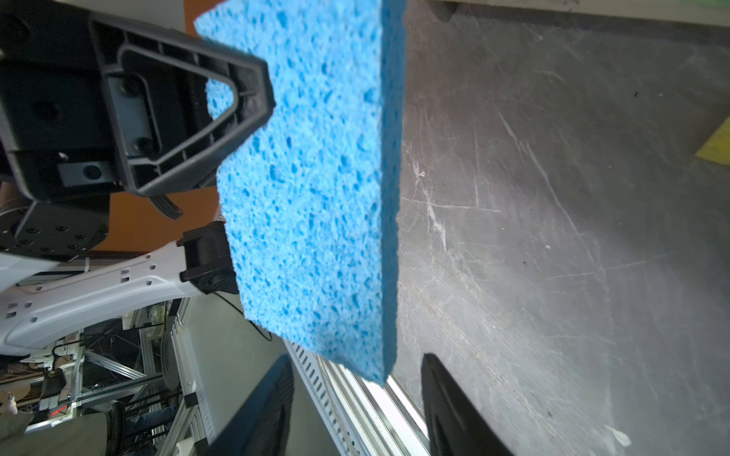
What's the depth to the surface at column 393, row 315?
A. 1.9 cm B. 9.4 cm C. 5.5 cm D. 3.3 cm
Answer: B.
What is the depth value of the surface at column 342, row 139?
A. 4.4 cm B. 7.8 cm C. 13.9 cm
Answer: B.
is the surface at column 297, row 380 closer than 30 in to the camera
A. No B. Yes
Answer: B.
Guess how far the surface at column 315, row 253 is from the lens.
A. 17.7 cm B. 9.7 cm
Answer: B.
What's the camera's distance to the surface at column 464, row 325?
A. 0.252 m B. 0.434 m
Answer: A.
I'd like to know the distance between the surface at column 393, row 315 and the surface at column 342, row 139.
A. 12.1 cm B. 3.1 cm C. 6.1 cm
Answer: C.
